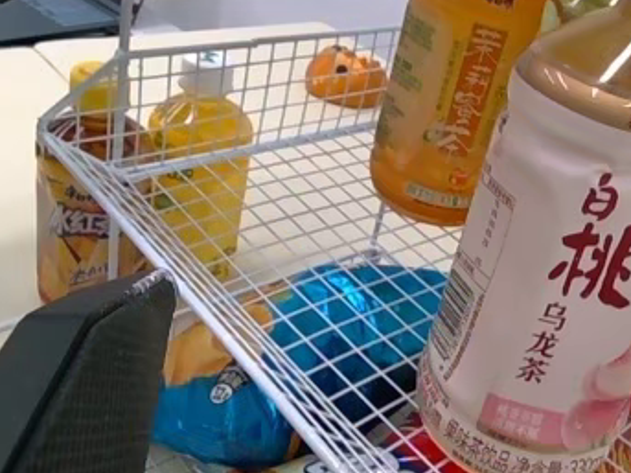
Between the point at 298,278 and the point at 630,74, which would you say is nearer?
the point at 630,74

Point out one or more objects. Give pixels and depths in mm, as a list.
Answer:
- amber tea bottle [481,57]: 283 mm

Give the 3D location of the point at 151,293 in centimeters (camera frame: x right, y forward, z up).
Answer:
(-2.1, 9.3, -0.7)

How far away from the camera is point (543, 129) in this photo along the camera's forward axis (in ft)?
0.550

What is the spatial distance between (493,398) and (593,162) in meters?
0.077

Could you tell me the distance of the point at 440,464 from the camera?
0.886 feet

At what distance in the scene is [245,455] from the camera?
31.1 centimetres

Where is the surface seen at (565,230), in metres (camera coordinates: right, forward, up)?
(0.061, 0.172, 0.001)

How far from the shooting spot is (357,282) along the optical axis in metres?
0.357

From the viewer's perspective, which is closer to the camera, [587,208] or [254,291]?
[587,208]

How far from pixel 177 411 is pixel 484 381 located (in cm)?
17.6

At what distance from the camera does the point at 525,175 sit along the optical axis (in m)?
0.174

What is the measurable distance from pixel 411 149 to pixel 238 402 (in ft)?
0.430

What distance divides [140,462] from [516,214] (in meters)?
0.120

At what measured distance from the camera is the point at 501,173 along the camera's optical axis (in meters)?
0.182

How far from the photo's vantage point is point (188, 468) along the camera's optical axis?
36.2cm

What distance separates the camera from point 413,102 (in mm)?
305
